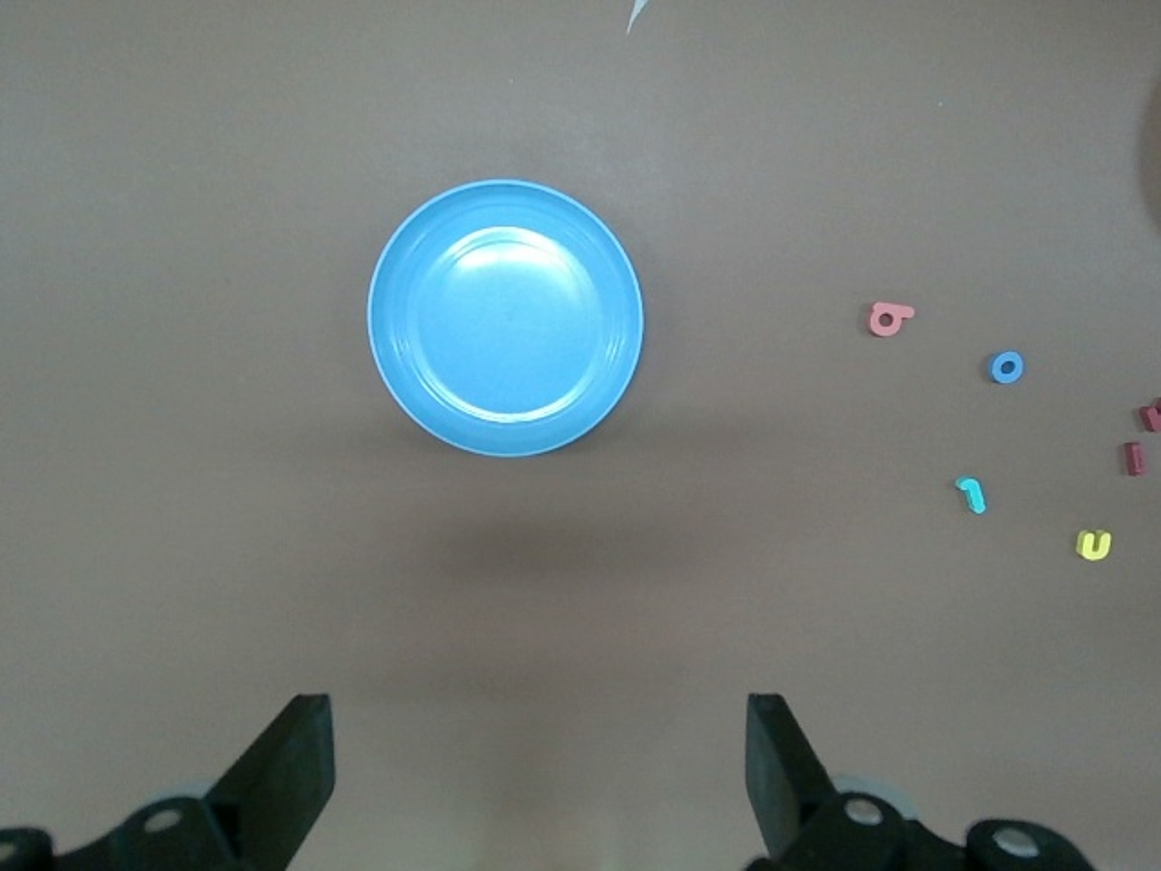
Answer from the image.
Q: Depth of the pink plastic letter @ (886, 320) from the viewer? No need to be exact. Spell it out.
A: fifty-four centimetres
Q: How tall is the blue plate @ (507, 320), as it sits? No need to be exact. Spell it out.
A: two centimetres
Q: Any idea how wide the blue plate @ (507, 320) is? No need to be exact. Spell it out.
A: twenty centimetres
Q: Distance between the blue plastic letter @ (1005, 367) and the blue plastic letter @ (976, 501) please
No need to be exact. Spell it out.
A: eleven centimetres
